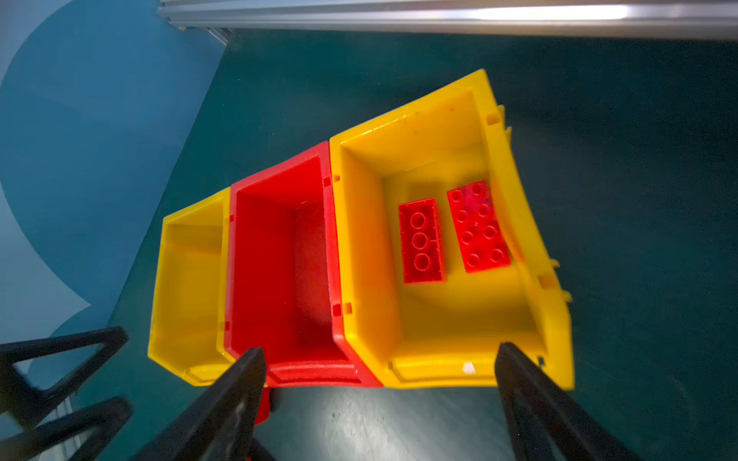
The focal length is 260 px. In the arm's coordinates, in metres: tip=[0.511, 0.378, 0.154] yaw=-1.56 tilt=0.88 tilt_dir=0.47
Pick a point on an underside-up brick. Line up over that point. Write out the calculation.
Underside-up brick: pixel (421, 240)
Where the gripper would land: (443, 329)
Offset right in the picture ≈ -0.011 m
Offset up in the picture ≈ 0.064 m
Picture right, in the arm's axes = (cos(yaw), sin(yaw)) = (cos(-1.56), sin(-1.56)) = (0.011, -1.000)
Picture up, in the arm's axes = (-sin(yaw), cos(yaw)) = (1.000, 0.011)
Move = offset right × picture right + offset up × picture up = -0.011 × (0.011, -1.000) + 0.064 × (1.000, 0.011) = (0.064, 0.012) m
New position = tip + move = (0.511, 0.378) + (0.064, 0.012) = (0.575, 0.390) m
Length of the move = √(0.064² + 0.012²) = 0.065 m
Already lined up (within 0.02 m)? 0.065 ≥ 0.02, so no
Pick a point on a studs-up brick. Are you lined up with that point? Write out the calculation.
Studs-up brick: pixel (479, 227)
Where the gripper would land: (443, 329)
Offset right in the picture ≈ 0.035 m
Offset up in the picture ≈ 0.070 m
Picture right, in the arm's axes = (cos(yaw), sin(yaw)) = (cos(-1.56), sin(-1.56)) = (0.011, -1.000)
Picture up, in the arm's axes = (-sin(yaw), cos(yaw)) = (1.000, 0.011)
Move = offset right × picture right + offset up × picture up = 0.035 × (0.011, -1.000) + 0.070 × (1.000, 0.011) = (0.070, -0.034) m
New position = tip + move = (0.511, 0.378) + (0.070, -0.034) = (0.581, 0.344) m
Length of the move = √(0.070² + (-0.034)²) = 0.078 m
Lined up (within 0.02 m)? 0.078 ≥ 0.02, so no
